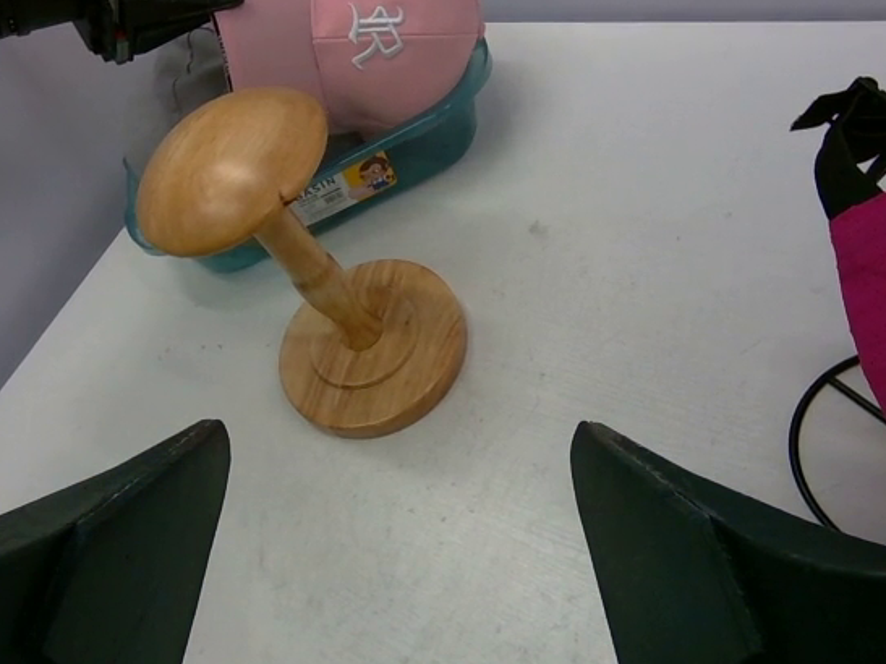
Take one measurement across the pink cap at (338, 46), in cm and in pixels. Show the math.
Real span: about 19.7 cm
Edge pixels: (224, 46), (473, 46)
Span in the image = 473 - 224 = 249 px
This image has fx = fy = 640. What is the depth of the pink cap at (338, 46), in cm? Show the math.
Distance from the camera = focal length * real span / span in the image = 640 * 19.7 / 249 = 50.6 cm
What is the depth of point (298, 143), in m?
0.330
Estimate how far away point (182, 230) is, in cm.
32.9
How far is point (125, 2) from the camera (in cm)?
37.5
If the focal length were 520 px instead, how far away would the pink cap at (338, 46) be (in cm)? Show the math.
Distance from the camera = focal length * real span / span in the image = 520 * 19.7 / 249 = 41.1 cm
